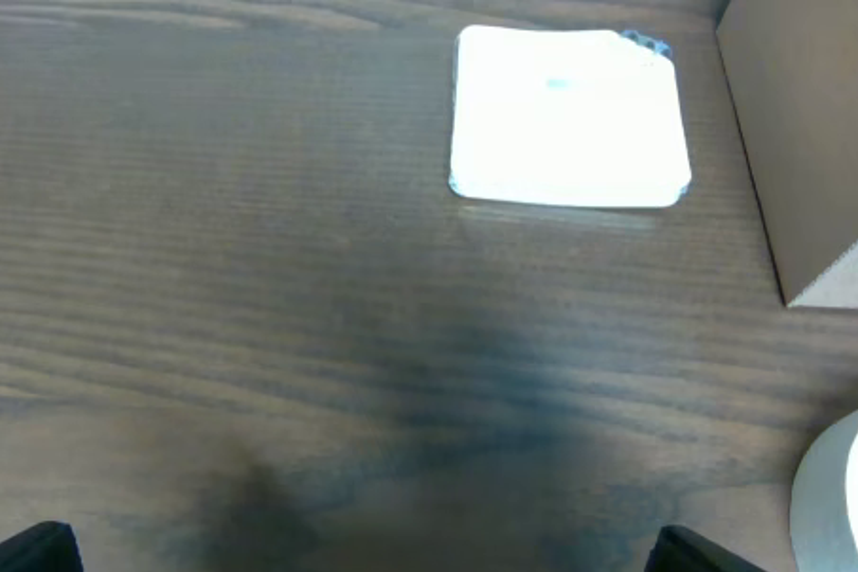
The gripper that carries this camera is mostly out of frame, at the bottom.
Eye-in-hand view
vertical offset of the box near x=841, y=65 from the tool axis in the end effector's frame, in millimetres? up by 67
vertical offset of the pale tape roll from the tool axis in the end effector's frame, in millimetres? down by 36
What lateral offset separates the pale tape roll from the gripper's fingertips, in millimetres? right by 115
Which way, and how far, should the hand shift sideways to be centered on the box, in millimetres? right by 143
